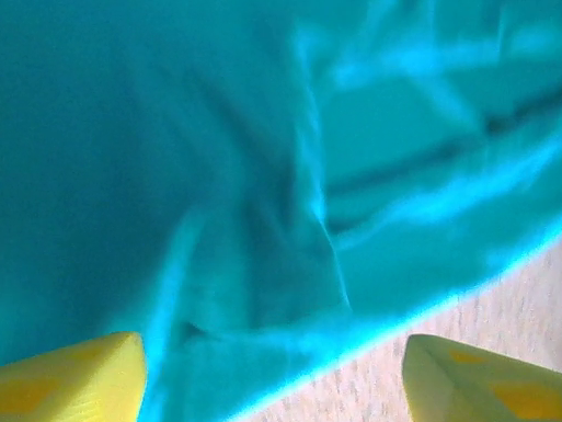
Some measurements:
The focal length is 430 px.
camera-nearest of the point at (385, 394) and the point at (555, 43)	The point at (385, 394).
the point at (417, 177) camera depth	21.3 centimetres.
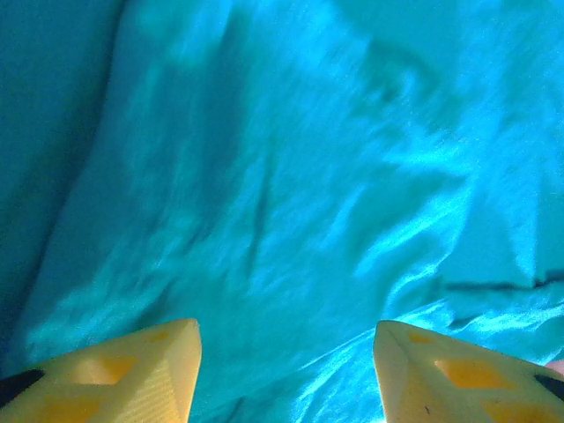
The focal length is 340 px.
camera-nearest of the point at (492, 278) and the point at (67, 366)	The point at (67, 366).
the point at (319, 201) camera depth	13.0 centimetres.
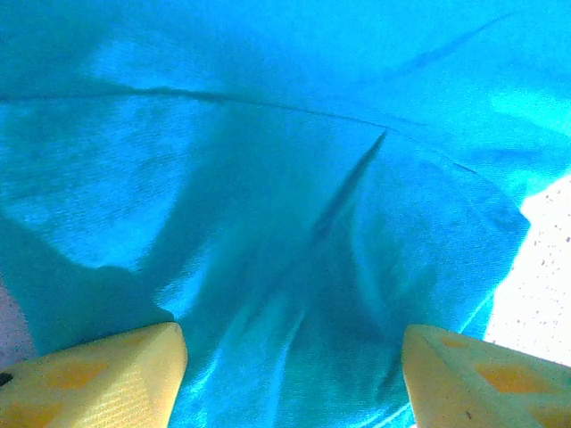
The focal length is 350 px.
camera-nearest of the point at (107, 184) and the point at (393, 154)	The point at (107, 184).
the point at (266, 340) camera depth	10.2 centimetres.
